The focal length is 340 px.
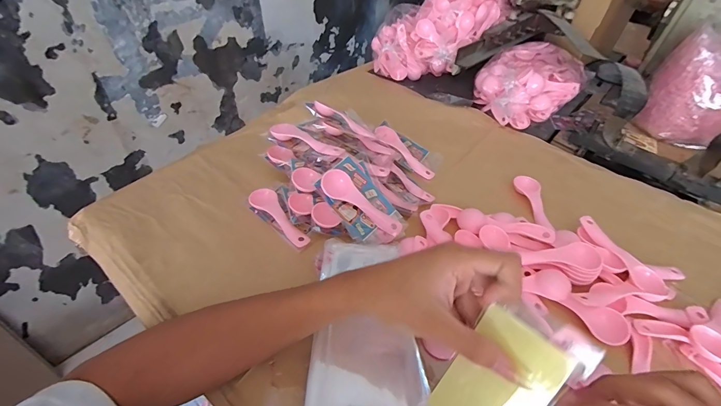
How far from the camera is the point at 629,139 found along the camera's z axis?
62.3 cm

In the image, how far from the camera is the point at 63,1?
0.689m

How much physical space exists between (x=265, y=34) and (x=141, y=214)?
82.0 centimetres

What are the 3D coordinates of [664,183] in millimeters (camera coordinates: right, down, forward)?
(480, -31, 537)

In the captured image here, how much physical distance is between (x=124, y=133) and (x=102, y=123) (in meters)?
0.055

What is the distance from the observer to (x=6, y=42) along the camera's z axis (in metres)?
0.654

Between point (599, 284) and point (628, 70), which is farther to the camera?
point (628, 70)

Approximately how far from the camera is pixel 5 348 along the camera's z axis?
2.998ft

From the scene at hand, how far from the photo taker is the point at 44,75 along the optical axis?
72.2 cm

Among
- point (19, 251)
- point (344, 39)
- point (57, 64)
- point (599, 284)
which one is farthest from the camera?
point (344, 39)

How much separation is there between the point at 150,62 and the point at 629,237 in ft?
3.489

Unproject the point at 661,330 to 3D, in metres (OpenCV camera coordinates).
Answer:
(0.304, 0.129, 0.344)

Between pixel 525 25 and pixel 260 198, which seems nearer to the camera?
pixel 260 198

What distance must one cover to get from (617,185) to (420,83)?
40.9cm

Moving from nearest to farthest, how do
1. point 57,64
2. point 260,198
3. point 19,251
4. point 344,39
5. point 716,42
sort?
point 260,198
point 716,42
point 57,64
point 19,251
point 344,39

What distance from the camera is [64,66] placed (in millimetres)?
741

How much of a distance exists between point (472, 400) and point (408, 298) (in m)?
0.085

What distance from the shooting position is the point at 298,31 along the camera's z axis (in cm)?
113.3

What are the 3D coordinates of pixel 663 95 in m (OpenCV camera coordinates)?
(0.533, -0.189, 0.599)

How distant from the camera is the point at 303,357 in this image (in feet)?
1.028

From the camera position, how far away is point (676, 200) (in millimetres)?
503

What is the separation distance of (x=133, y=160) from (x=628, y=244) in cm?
112.2

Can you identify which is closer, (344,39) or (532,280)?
(532,280)
